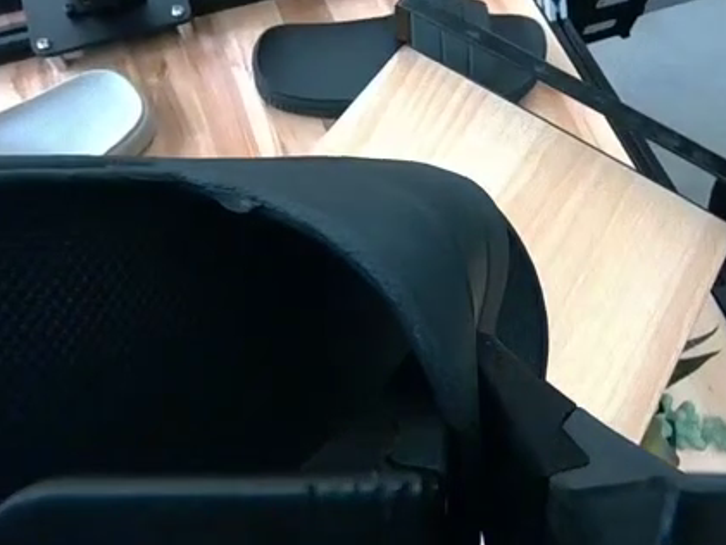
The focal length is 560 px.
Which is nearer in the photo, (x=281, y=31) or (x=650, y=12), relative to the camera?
(x=281, y=31)

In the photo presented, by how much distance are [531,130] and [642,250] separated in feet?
0.274

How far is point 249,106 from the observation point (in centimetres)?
47.1

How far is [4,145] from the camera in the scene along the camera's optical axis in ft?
1.414

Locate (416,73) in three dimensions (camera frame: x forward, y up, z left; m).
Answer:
(0.299, 0.108, -0.029)

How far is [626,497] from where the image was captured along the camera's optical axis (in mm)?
42

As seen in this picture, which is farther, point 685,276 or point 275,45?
point 275,45

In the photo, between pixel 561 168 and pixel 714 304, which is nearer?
pixel 561 168

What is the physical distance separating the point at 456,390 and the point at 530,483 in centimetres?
1.5

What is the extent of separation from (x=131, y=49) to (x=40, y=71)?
76 millimetres

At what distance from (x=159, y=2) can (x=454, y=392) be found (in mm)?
513

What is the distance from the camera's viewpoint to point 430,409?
2.83 inches

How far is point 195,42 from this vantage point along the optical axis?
1.625 feet

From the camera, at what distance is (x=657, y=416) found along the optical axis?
1.015 ft

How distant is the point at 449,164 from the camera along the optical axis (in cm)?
27.8

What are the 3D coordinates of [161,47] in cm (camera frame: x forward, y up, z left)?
(49.4, 19.4, 17.2)

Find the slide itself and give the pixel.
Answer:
(204, 297)

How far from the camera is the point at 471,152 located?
280 mm
